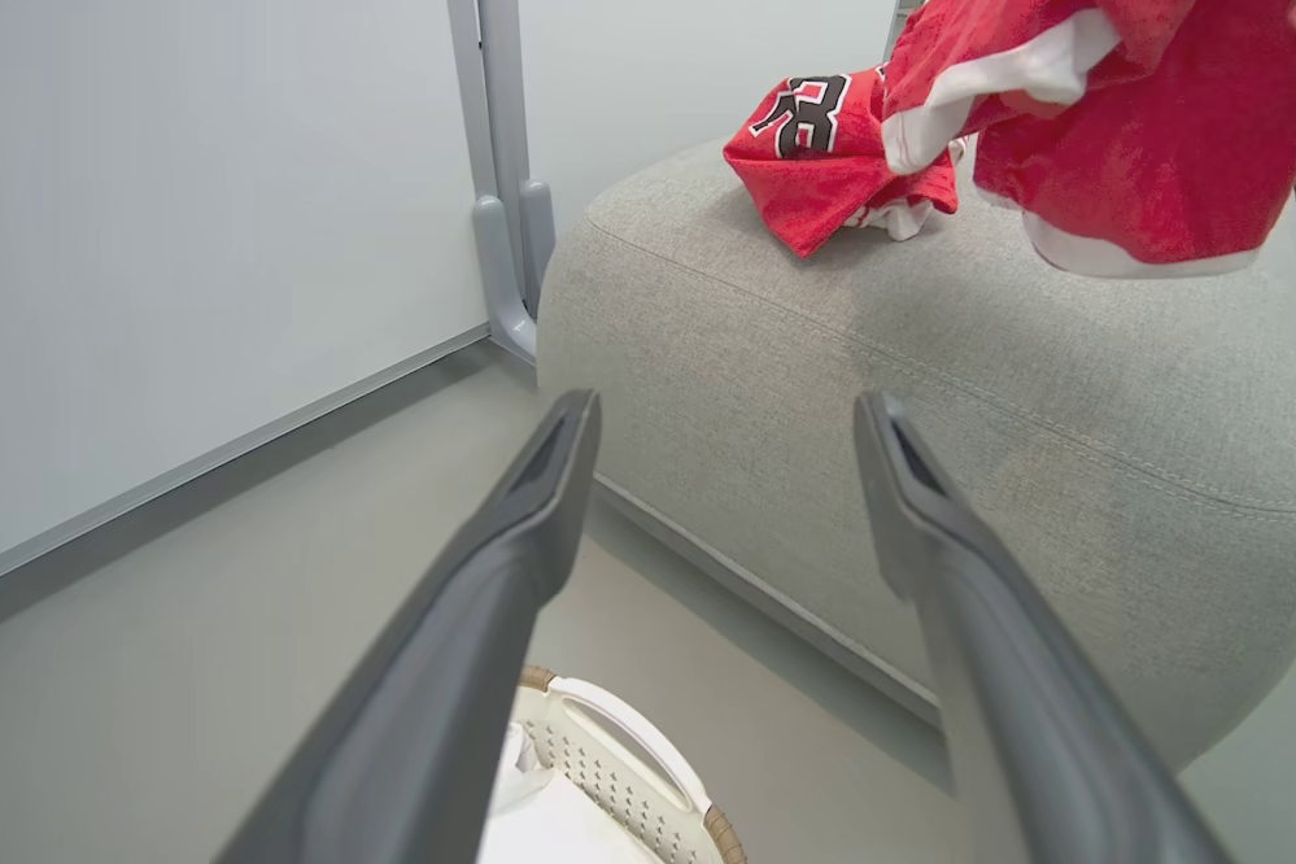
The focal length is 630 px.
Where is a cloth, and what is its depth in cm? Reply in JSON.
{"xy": [802, 155], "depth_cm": 41.4}
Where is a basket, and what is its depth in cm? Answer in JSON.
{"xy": [600, 742], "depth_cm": 39.7}
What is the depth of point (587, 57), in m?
0.764
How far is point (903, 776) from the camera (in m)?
0.522
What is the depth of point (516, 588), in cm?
7.7
